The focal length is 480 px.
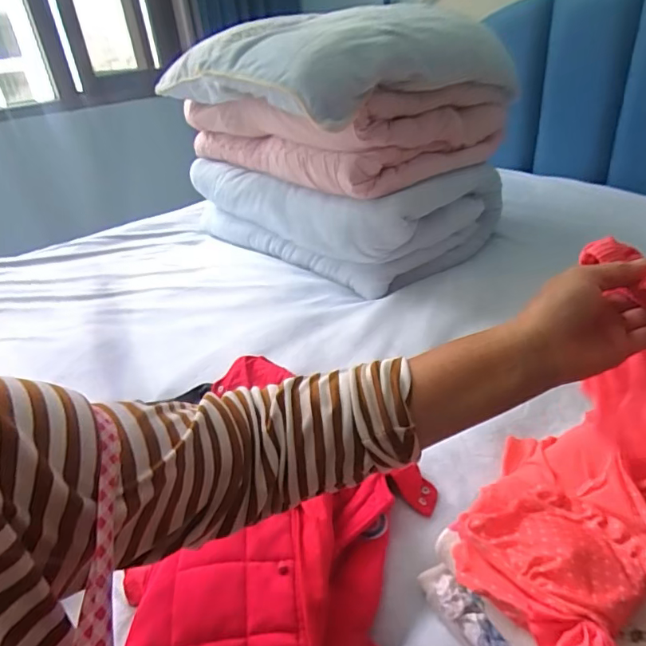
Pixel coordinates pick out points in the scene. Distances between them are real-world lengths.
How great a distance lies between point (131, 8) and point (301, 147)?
1676mm

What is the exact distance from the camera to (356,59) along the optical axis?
0.86 meters

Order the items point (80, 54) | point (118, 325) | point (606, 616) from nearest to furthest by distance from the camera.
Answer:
point (606, 616), point (118, 325), point (80, 54)

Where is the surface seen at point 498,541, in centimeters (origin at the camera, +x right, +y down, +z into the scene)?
(17.6, 22.0, 48.2)

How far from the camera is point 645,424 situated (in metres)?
0.45

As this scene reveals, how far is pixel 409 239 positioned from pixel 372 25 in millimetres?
434

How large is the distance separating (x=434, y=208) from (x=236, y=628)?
939mm

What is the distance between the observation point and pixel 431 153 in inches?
42.59

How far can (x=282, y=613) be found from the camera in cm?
47.5

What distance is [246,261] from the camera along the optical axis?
141.6 cm

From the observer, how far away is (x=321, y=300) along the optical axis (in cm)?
118.2

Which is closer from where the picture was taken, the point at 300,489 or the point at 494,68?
the point at 300,489

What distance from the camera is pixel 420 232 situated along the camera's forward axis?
1133 millimetres

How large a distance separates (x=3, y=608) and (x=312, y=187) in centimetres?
101.8

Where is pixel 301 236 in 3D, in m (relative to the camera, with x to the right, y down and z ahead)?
(-0.054, -0.221, 1.227)

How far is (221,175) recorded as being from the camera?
1405 millimetres

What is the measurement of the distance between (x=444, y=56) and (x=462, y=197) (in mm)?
330

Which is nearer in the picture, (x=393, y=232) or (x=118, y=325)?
(x=393, y=232)

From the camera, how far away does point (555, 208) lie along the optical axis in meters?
1.45

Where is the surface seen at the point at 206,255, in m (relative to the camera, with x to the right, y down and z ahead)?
(-0.359, -0.207, 1.475)

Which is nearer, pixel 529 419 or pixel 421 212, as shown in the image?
pixel 529 419

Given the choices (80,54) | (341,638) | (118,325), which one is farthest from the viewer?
(80,54)

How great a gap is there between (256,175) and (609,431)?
3.443 feet
